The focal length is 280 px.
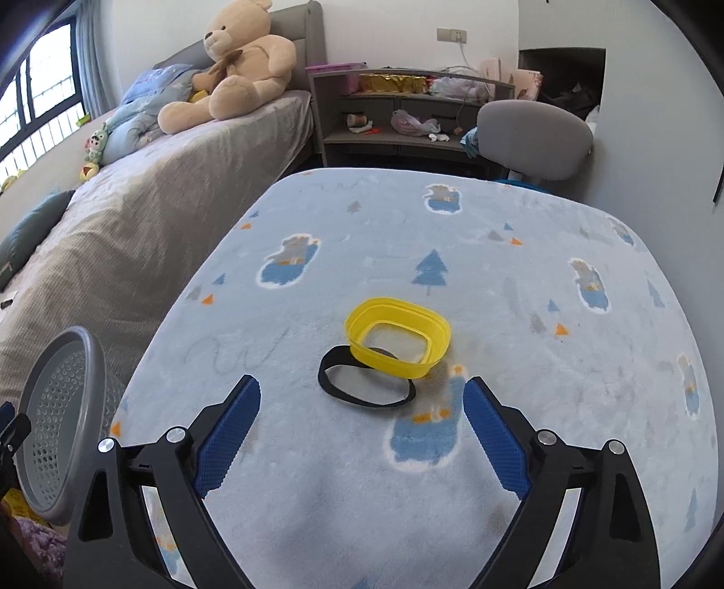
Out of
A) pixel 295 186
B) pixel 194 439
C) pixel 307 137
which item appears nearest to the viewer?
pixel 194 439

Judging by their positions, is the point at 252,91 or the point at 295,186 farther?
the point at 252,91

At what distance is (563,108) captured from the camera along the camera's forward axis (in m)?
0.753

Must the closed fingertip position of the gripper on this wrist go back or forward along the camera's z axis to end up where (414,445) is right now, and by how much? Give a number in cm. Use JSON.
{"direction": "forward", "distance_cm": 3.3}

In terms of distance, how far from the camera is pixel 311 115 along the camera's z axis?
3.941 feet

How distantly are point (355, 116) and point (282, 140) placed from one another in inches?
15.09

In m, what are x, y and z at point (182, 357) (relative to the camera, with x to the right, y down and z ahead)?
(-0.165, 0.049, 0.213)

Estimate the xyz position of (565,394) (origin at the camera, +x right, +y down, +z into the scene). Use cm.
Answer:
(16.2, 7.3, 17.0)

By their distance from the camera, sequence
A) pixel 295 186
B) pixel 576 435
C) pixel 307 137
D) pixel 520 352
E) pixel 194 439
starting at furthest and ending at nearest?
1. pixel 307 137
2. pixel 295 186
3. pixel 520 352
4. pixel 576 435
5. pixel 194 439

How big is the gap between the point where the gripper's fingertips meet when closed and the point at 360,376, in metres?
0.072

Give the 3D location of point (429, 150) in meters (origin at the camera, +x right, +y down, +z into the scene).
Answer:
(0.337, -0.773, 1.223)

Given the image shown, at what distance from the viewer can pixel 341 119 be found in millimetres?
1172

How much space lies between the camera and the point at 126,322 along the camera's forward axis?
0.492 m

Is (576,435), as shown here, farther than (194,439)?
Yes

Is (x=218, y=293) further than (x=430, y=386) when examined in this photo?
Yes

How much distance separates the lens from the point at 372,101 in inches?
44.33

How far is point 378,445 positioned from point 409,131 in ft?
3.861

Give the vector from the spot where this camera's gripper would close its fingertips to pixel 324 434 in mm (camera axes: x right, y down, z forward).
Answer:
(-27, 51, 42)

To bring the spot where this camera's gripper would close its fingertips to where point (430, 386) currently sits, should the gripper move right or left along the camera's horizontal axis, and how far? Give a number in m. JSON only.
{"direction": "right", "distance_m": 0.047}

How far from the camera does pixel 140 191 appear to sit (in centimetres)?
47.7

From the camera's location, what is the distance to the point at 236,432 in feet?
0.279

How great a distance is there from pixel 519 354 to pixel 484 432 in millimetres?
138

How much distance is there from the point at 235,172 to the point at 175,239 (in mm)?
342

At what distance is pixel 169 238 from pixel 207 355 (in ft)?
1.927

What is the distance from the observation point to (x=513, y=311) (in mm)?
228

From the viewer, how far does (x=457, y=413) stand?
174mm

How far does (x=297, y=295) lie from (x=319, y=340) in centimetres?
5.7
